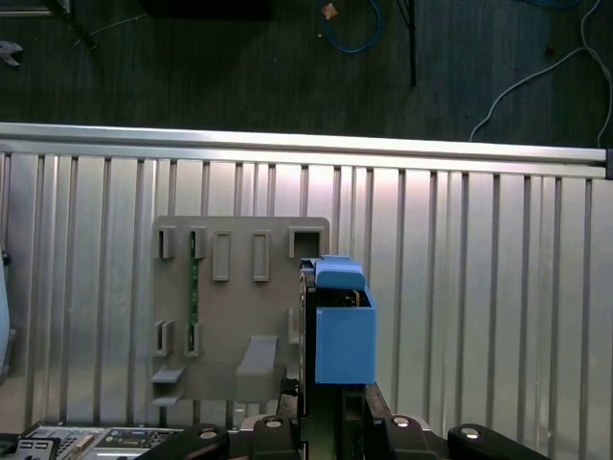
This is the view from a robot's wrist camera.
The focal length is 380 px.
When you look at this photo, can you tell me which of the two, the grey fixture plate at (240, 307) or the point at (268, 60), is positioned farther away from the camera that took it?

The point at (268, 60)

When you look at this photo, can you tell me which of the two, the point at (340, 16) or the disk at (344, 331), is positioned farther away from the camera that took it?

The point at (340, 16)

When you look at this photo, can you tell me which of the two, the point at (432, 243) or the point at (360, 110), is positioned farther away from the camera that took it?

The point at (360, 110)

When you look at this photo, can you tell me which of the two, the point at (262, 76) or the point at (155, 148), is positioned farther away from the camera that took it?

The point at (262, 76)

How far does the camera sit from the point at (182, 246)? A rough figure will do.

44 cm

